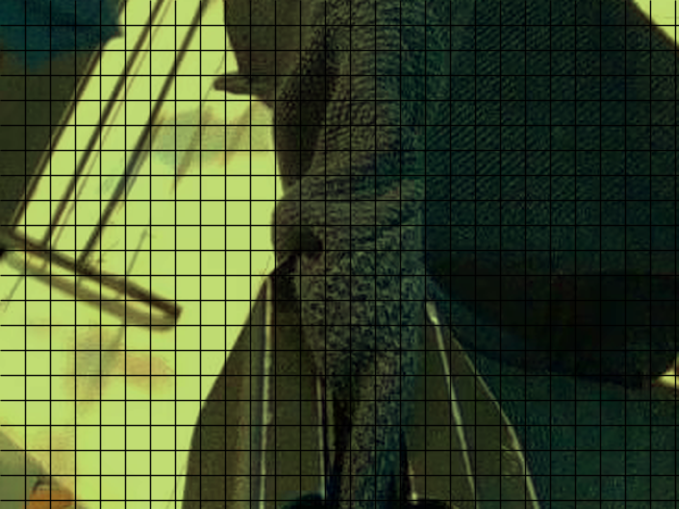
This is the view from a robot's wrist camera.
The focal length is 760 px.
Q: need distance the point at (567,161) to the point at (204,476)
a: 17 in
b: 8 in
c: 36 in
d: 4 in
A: d
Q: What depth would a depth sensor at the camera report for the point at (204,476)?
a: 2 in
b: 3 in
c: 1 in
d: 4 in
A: b
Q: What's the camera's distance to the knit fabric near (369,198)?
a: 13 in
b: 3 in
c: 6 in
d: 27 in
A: b
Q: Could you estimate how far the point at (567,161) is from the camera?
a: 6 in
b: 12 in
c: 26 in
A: a
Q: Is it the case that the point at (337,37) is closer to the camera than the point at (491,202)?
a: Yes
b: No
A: a
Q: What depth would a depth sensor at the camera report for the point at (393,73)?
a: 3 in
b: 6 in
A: a
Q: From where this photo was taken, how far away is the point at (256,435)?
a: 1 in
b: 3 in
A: b
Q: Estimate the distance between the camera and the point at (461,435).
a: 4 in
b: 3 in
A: b
